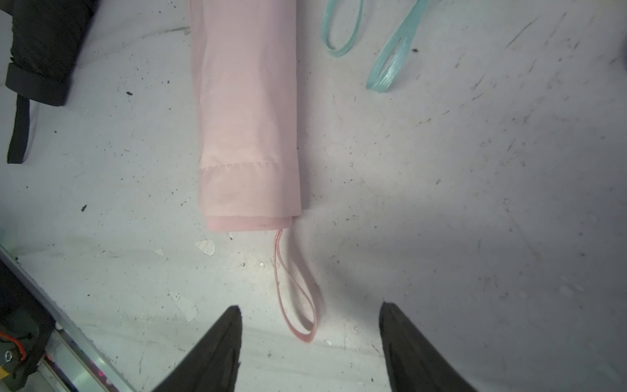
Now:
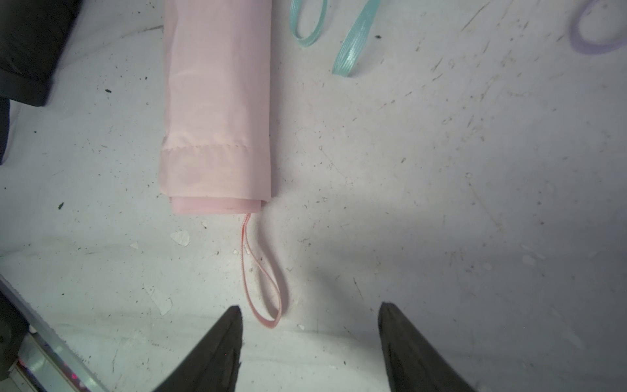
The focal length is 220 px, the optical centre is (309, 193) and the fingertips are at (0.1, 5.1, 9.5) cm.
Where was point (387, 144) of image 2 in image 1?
[421, 164]
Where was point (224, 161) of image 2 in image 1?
[255, 180]
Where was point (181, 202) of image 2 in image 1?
[215, 221]
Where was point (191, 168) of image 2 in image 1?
[223, 187]
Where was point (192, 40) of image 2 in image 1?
[224, 52]
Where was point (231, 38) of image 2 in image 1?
[258, 49]
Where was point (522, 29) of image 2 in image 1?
[572, 50]
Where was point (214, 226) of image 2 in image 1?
[240, 237]
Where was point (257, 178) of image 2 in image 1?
[287, 196]
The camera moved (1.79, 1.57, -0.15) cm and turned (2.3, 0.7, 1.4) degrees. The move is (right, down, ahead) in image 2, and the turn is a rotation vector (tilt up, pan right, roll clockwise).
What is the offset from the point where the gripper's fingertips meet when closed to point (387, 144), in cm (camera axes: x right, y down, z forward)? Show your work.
Match in image 1: (421, 164)
Lens distortion: small
Without the rotation = (421, 164) rotated by (-2.3, -0.7, -1.4) degrees = (416, 170)
Disparity in x = 416 − 387 = 29 px
Pixels from centre = 416 − 309 = 107 px
Depth = (focal length × move right − pixels from centre × move ahead) ÷ disparity = (220 × 1.79 − 107 × (-0.15)) ÷ 29 = (393.8 − (-16.05)) ÷ 29 = 409.85 ÷ 29 = 14.1 cm
Right of the camera ≈ 5.0 cm
Down from the camera ≈ -2.9 cm
From the fingertips = (right, down, depth) − fingertips = (5.0, -2.9, 14.1) − (0.1, 5.1, 9.5) = (4.9, -8.0, 4.6) cm
Would the fingertips close on that exact spot? no
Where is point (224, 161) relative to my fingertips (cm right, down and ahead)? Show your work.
Match in image 1: (255, 180)
Lens distortion: small
Without the rotation = (255, 180) rotated by (-2.3, -0.7, -1.4) degrees = (252, 190)
Disparity in y = 190 − 161 = 29 px
Pixels from centre = 190 − 193 = -3 px
Depth = (focal length × move down − pixels from centre × move ahead) ÷ disparity = (220 × 1.57 − (-3) × (-0.15)) ÷ 29 = (345.4 − 0.45) ÷ 29 = 344.95 ÷ 29 = 11.9 cm
Right of the camera = (x − centre x) × depth ÷ focal length = (224 − 309) × 11.9 ÷ 220 = -4.6 cm
Down from the camera = (y − centre y) × depth ÷ focal length = (161 − 193) × 11.9 ÷ 220 = -1.7 cm
From the fingertips = (right, down, depth) − fingertips = (-4.6, -1.7, 11.9) − (0.1, 5.1, 9.5) = (-4.7, -6.8, 2.4) cm
Would the fingertips close on that exact spot? no
